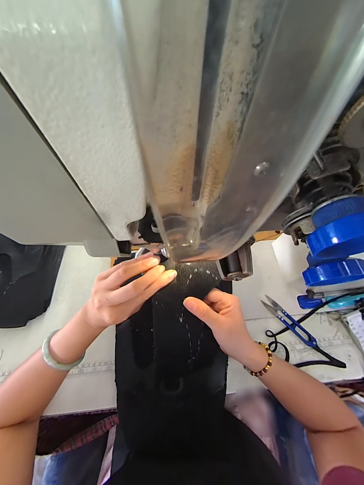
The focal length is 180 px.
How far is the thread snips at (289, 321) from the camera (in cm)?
38.2
